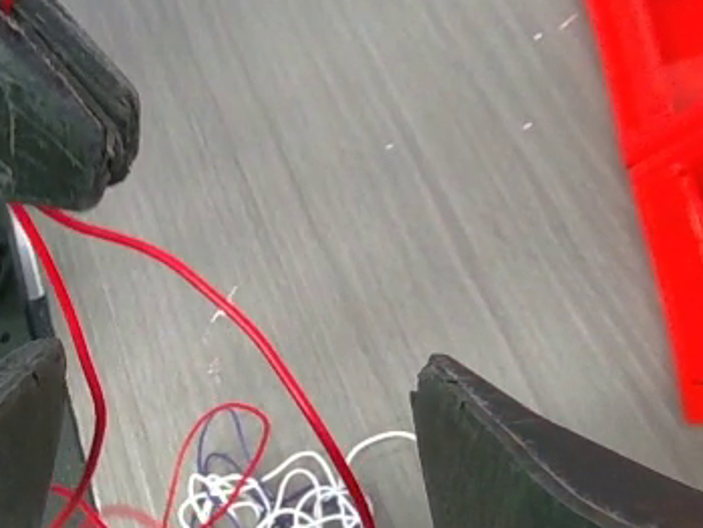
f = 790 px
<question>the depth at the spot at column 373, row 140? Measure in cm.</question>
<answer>~44.2 cm.</answer>
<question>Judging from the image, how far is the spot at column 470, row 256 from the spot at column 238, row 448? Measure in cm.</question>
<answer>~15.2 cm.</answer>
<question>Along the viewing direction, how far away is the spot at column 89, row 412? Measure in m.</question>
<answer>~0.415 m.</answer>
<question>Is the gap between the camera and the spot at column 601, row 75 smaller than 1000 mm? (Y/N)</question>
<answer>Y.</answer>
